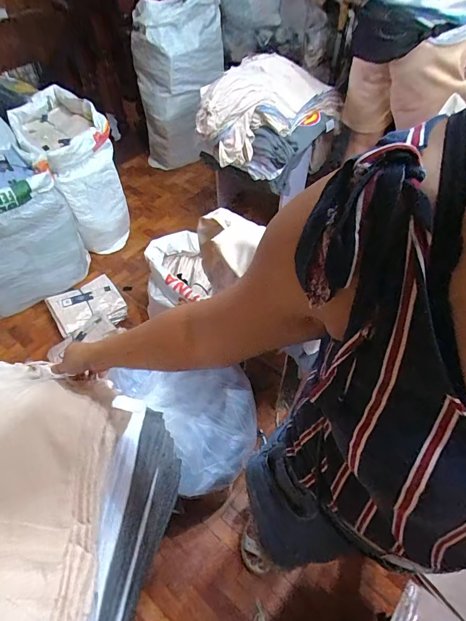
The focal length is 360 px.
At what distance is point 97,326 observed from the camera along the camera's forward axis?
4.423 ft

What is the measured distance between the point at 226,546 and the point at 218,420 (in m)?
0.38

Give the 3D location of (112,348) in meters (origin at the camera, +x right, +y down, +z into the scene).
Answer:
(-0.159, 0.049, 0.472)

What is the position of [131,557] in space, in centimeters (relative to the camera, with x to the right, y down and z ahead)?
(-17.4, 42.3, 61.3)

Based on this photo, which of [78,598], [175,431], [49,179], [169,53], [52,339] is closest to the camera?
[78,598]

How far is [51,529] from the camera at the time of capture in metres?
0.47

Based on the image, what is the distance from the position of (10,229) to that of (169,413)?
0.86 m

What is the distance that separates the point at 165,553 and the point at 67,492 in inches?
28.06

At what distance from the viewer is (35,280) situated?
4.816 ft

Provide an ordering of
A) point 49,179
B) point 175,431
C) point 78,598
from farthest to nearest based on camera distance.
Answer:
point 49,179 → point 175,431 → point 78,598

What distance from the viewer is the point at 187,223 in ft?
6.33

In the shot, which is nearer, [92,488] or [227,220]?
[92,488]

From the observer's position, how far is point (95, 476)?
1.634 feet

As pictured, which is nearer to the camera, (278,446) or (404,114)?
(278,446)

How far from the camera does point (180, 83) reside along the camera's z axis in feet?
5.89

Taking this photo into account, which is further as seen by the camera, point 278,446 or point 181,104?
point 181,104

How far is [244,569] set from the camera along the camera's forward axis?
1.02m

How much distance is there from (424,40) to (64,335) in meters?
1.56

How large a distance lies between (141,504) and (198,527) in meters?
0.55

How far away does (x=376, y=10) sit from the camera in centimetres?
113.9

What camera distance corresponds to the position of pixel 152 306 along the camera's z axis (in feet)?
5.21

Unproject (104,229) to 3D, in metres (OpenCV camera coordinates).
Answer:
(-0.597, -0.377, 1.671)

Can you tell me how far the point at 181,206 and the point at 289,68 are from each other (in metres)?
0.80
